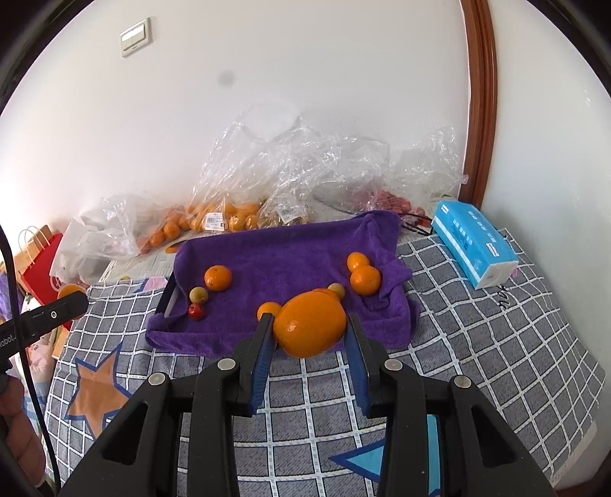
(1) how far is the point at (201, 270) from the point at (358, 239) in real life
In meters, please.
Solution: 0.266 m.
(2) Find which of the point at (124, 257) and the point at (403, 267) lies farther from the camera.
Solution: The point at (124, 257).
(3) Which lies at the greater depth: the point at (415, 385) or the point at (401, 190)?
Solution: The point at (401, 190).
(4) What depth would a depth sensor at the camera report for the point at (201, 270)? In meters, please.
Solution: 0.370 m.
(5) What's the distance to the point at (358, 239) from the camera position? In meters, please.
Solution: 0.373 m.
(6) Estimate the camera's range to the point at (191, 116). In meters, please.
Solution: 0.393 m.
